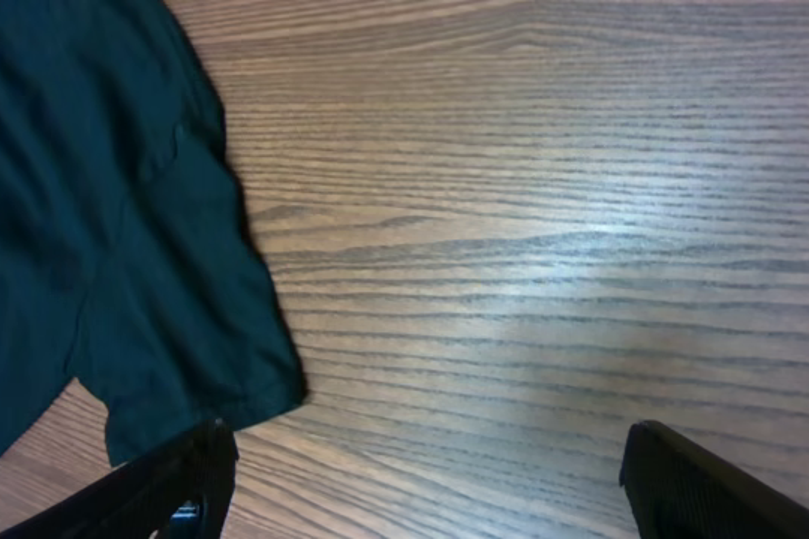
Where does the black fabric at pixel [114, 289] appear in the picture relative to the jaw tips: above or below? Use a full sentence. The black fabric at pixel [114, 289] appears above the jaw tips in the picture.
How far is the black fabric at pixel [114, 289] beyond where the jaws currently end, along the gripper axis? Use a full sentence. Looking down the gripper's axis, the fingertips are behind the black fabric at pixel [114, 289] by 199 millimeters.
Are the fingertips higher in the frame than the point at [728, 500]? Yes.
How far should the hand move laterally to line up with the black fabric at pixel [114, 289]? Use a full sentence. The lateral move that lines the hand up with the black fabric at pixel [114, 289] is 200 millimeters left.
